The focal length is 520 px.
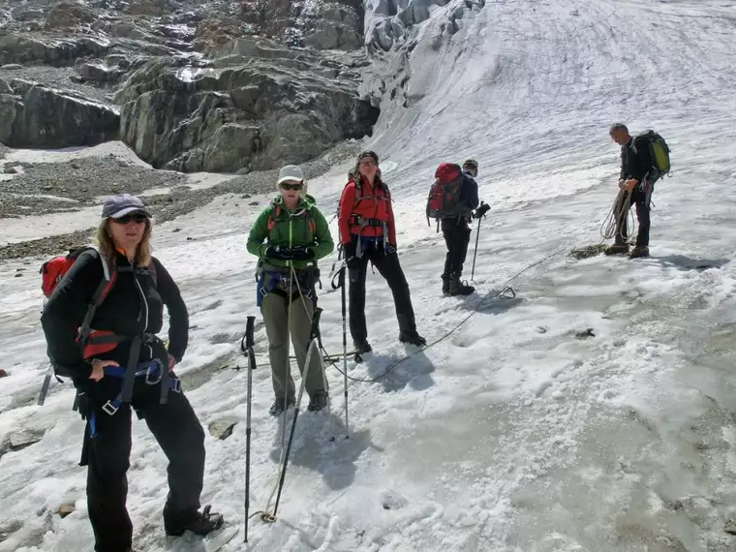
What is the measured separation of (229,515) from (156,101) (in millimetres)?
46170

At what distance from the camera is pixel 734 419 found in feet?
13.0

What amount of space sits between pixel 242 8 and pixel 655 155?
7548 cm

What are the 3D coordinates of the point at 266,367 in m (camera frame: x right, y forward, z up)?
(-1.23, 6.35, -1.12)

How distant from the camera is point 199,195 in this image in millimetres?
30288

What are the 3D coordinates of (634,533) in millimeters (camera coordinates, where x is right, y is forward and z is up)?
(1598, 3121, -1541)

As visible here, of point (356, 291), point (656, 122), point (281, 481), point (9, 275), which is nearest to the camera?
point (281, 481)

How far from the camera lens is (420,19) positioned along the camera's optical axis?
46068mm

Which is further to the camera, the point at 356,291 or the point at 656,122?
the point at 656,122

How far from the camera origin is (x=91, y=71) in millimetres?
54037

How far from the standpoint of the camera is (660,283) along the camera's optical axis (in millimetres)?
6859

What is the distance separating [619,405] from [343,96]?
40800 millimetres

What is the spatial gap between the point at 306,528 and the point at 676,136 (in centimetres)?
2152

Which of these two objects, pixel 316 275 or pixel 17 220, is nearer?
pixel 316 275

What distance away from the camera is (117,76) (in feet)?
177

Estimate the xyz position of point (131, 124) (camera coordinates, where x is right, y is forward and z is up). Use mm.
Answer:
(-20423, 44888, 13071)

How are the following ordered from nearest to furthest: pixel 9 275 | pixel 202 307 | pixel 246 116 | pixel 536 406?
pixel 536 406 < pixel 202 307 < pixel 9 275 < pixel 246 116

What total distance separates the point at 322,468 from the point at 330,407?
0.93 meters

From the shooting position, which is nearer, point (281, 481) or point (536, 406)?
point (281, 481)

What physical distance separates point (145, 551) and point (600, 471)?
126 inches

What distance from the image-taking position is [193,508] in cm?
358

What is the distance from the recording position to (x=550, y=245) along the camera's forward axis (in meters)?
9.89

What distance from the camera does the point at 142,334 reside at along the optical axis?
10.9ft
